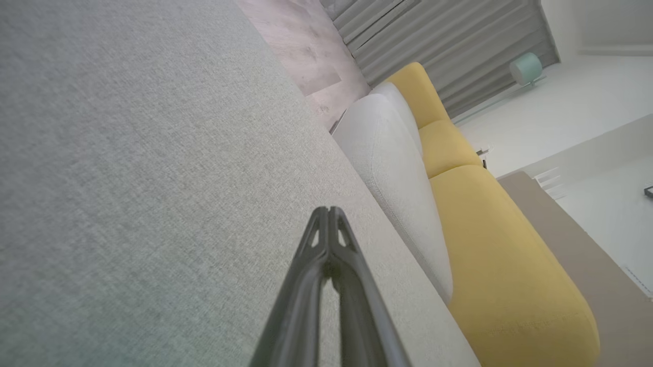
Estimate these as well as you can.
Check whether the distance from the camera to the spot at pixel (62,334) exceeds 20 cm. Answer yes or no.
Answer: No
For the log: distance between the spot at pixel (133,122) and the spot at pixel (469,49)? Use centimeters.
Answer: 380.8 cm
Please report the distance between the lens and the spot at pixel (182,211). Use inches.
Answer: 5.3 in
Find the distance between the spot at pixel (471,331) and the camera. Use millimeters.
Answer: 743 mm
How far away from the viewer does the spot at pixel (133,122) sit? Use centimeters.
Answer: 13.4 cm
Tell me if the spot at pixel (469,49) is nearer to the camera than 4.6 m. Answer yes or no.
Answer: Yes
